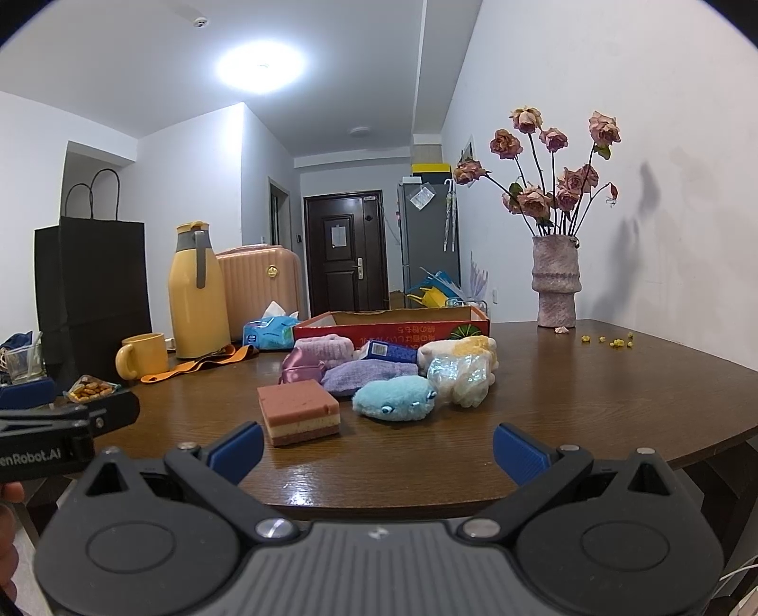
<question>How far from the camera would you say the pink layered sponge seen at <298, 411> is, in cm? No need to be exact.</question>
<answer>32cm or so.</answer>
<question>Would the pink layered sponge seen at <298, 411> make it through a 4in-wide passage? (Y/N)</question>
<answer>Y.</answer>
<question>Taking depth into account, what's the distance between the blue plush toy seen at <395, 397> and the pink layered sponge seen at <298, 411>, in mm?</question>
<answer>That's roughly 96mm.</answer>
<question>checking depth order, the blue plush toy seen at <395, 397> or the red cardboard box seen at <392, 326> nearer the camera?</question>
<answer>The blue plush toy is the nearer one.</answer>
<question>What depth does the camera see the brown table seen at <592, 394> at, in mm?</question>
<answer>That's 378mm.</answer>
